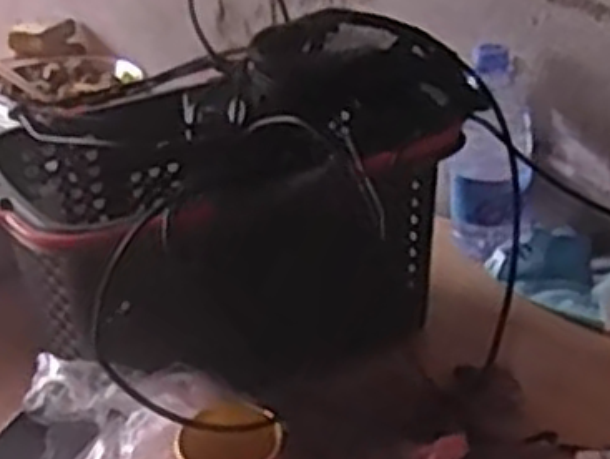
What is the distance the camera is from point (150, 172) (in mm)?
984

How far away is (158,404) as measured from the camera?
0.740 meters

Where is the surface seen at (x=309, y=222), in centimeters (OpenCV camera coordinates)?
(0.3, -0.5, 80.6)

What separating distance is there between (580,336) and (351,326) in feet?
0.734

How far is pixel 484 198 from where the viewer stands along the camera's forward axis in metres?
1.023

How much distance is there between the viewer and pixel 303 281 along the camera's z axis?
0.808m

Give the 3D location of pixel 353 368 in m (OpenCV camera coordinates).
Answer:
(0.034, 0.100, 0.803)

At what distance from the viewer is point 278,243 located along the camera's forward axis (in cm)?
81.0

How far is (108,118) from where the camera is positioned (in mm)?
962

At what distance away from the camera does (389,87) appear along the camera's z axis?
94.6 centimetres

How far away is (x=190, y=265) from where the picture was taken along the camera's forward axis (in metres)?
0.813

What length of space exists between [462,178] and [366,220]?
0.878 ft

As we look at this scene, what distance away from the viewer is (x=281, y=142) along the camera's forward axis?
0.879 m

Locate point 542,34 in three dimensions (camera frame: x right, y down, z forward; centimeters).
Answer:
(20.8, -17.2, 98.6)

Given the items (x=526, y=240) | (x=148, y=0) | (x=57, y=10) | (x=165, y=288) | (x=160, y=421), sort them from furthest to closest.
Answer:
1. (x=57, y=10)
2. (x=148, y=0)
3. (x=526, y=240)
4. (x=165, y=288)
5. (x=160, y=421)

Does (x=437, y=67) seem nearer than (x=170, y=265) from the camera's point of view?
No

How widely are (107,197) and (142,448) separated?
0.314m

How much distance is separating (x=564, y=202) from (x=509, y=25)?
16.6 centimetres

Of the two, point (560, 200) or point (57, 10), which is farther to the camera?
point (57, 10)

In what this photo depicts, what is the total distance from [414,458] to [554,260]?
32.0 centimetres

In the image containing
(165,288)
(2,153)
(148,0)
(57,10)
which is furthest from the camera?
(57,10)

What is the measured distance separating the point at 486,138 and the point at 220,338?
390 millimetres

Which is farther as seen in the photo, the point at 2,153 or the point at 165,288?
the point at 2,153
